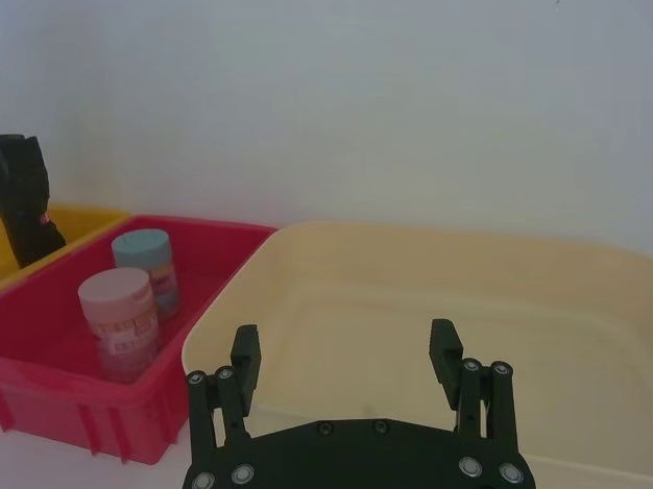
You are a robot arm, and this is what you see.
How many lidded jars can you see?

Two jars.

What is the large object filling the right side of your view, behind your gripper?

It is a cream-coloured plastic tub.

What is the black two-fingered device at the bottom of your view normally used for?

It is used for grasping and holding objects.

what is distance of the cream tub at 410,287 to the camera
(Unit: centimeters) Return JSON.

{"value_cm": 43.0}

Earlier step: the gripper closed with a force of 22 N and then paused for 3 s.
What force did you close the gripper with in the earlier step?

I closed the gripper with a force of 22 N.

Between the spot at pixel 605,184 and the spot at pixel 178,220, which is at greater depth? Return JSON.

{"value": "spot at pixel 178,220"}

